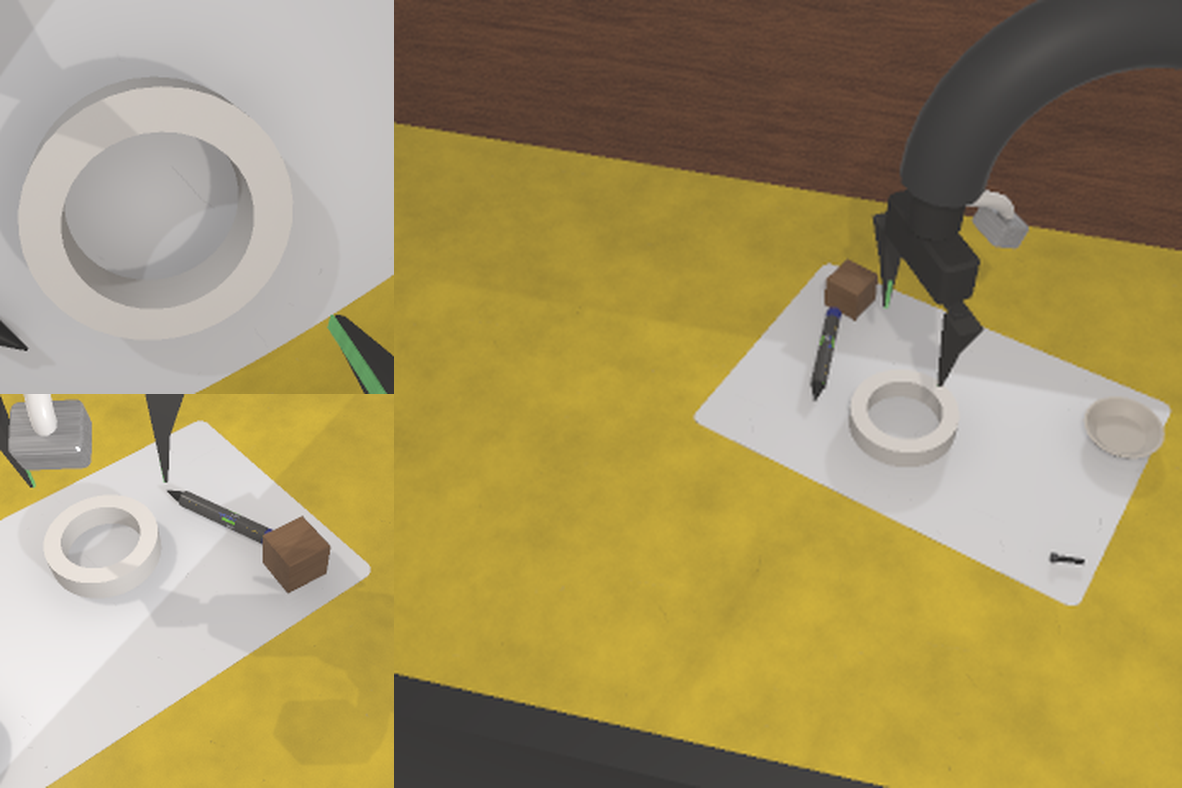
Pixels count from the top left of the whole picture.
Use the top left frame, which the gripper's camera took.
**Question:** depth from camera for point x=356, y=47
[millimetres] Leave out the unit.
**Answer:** 210

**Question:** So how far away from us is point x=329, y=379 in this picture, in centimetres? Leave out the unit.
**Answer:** 28.1

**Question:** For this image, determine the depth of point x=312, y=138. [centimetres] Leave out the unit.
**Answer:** 22.1

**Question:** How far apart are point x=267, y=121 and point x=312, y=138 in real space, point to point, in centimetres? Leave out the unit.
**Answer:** 2.3

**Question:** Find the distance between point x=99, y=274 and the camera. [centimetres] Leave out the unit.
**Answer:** 21.7

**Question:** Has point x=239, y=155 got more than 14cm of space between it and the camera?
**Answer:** Yep.

